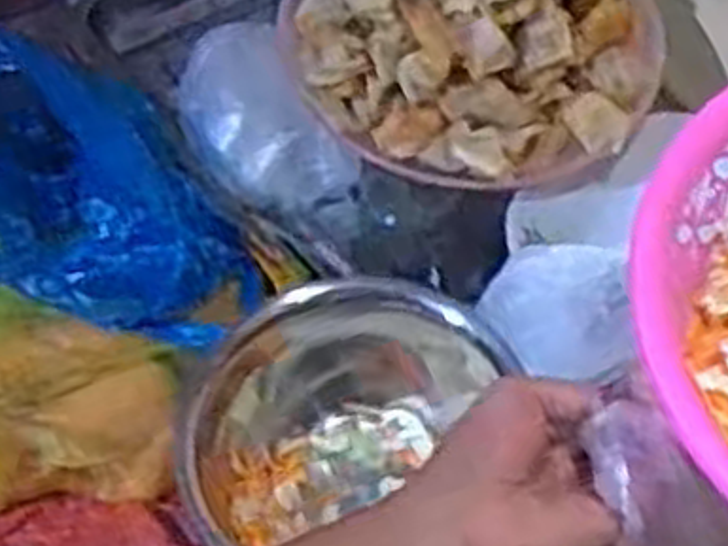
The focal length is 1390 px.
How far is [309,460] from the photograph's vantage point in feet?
2.502

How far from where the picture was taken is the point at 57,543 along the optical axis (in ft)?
2.439

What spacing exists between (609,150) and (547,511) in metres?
0.289

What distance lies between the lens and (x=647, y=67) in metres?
0.776

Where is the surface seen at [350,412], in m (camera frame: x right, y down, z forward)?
(-0.007, 0.078, 0.768)

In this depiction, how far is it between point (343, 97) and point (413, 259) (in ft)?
0.363

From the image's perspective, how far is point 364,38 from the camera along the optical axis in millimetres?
793

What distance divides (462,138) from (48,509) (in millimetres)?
299

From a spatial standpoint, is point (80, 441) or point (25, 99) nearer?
point (80, 441)

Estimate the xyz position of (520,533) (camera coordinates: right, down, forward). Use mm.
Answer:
(58, 96, 506)

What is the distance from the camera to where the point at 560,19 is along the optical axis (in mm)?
755

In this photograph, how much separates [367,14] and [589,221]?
0.173m

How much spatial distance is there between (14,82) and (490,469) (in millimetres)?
469

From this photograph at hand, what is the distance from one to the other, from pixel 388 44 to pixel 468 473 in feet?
1.064

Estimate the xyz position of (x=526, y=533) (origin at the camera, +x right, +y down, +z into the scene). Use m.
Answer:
(0.060, 0.096, 0.506)

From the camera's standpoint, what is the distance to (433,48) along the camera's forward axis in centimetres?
74.8

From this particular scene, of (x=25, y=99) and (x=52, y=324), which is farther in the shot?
(x=25, y=99)

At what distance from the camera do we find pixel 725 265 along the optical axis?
54.5 cm

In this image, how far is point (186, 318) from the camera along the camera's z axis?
0.784 m

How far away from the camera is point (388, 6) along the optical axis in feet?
2.588
